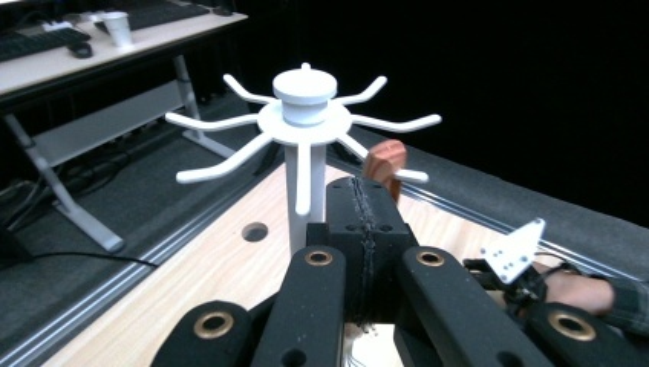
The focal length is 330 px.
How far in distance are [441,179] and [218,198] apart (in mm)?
1137

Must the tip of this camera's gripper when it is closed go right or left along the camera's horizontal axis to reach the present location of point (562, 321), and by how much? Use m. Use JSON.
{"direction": "right", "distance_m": 0.032}

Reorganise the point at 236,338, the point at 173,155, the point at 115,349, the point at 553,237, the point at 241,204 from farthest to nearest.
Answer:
the point at 173,155 > the point at 553,237 > the point at 241,204 > the point at 115,349 > the point at 236,338

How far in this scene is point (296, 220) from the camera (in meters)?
0.176

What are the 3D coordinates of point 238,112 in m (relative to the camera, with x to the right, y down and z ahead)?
(-0.604, -0.498, 2.313)

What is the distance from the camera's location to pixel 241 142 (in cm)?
204.1

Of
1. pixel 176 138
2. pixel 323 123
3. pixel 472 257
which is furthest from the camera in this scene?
pixel 176 138

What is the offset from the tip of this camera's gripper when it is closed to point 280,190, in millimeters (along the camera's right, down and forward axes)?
(-104, 7, 603)

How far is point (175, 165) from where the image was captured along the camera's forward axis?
186.5 centimetres

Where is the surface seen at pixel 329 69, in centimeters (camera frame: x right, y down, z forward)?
(2.7, -59.8, 173.7)

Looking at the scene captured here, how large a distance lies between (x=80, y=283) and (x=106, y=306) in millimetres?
176

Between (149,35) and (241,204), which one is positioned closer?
(241,204)

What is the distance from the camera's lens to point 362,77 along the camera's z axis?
1651mm

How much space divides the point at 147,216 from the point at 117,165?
50.3 centimetres

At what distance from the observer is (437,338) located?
5.7cm

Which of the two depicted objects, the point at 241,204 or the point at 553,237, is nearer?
the point at 241,204

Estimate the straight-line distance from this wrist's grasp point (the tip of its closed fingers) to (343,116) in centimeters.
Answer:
4.5

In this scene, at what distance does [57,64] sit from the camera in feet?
3.251

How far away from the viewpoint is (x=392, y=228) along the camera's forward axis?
0.266 ft

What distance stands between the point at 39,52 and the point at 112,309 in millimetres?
1024

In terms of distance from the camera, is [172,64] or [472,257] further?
[172,64]

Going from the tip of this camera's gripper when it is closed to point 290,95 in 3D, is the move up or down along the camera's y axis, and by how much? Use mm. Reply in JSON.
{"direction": "up", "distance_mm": 41}

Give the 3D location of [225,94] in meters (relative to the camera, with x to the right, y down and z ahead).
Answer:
(-0.752, -0.683, 2.520)

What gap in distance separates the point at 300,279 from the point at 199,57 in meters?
2.487

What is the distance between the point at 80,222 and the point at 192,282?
1.276 meters

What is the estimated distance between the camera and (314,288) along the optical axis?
0.206ft

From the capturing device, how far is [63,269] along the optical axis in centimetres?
134.5
